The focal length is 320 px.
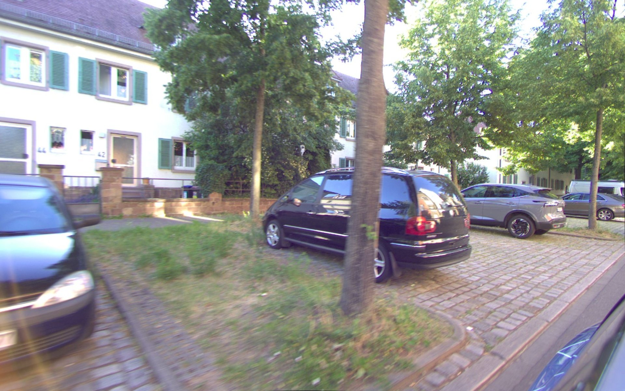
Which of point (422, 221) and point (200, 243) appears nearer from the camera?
point (422, 221)

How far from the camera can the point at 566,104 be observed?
10.9 metres

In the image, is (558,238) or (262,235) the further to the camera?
(558,238)

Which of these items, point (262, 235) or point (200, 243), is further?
point (262, 235)

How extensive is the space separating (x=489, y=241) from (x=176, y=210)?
32.3 ft

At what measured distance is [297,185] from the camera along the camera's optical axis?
680 centimetres

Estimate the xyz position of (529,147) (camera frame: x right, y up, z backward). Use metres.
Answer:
(17.01, 3.28, -24.87)

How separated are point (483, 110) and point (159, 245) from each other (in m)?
15.2

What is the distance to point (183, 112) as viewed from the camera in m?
9.63

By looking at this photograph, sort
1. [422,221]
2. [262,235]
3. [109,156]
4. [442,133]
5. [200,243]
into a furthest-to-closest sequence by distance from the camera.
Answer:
[442,133] → [109,156] → [262,235] → [200,243] → [422,221]

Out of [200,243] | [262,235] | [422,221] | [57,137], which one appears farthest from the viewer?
[57,137]

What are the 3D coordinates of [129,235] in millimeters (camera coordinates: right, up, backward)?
(-3548, -836, -6406)

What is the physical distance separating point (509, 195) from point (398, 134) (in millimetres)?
6427

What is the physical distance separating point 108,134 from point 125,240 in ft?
29.7

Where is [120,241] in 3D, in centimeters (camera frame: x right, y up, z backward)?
(-359, -92, -617)

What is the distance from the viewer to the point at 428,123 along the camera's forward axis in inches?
662

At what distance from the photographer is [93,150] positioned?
516 inches

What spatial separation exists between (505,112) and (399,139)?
4977mm

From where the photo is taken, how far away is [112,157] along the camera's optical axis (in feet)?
44.5

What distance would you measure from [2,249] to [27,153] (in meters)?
12.3

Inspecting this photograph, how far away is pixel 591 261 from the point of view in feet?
22.3

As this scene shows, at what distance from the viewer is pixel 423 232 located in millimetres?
4476

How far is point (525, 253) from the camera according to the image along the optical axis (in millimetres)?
7337
